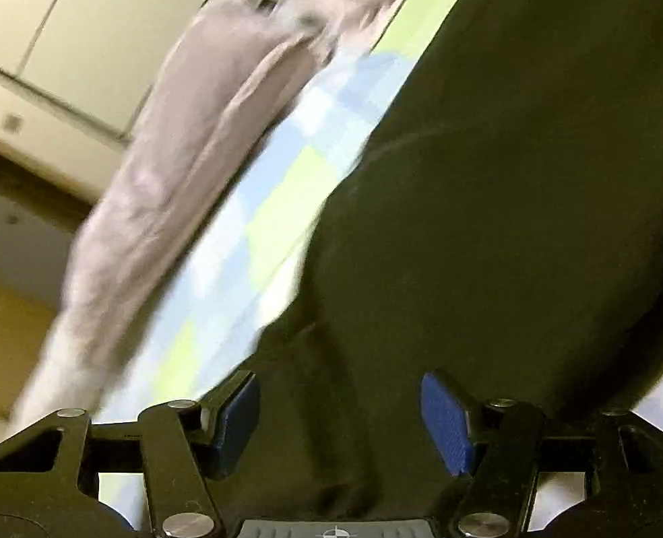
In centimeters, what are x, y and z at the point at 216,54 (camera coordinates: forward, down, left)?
(72.9, -33.9, 18.2)

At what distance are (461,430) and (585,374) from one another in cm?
8.1

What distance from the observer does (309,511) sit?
24.0cm

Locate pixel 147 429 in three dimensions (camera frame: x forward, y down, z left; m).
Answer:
(0.084, 0.029, 0.033)

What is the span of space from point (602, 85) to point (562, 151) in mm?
33

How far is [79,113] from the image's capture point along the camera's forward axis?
212.2cm

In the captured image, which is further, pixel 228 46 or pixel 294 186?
pixel 228 46

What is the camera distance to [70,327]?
2.935 ft

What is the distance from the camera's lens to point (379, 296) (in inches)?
10.21

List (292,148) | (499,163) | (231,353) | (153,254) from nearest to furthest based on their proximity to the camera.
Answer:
1. (499,163)
2. (231,353)
3. (292,148)
4. (153,254)

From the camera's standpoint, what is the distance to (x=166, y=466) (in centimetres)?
7.2

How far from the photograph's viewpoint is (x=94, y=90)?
2084mm

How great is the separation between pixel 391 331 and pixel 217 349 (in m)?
0.337

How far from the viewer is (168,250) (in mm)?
861

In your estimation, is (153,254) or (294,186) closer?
(294,186)

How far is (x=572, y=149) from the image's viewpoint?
17.7 cm

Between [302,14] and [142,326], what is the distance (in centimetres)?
64.2

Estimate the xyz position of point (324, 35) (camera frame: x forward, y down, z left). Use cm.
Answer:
(68.3, -34.3, 1.1)

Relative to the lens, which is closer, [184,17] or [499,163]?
[499,163]

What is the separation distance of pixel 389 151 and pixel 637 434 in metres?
0.235

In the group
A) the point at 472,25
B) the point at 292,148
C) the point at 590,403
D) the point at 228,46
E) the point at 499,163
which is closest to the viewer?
the point at 590,403

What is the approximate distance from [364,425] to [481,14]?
0.224m

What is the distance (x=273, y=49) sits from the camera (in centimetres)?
69.6
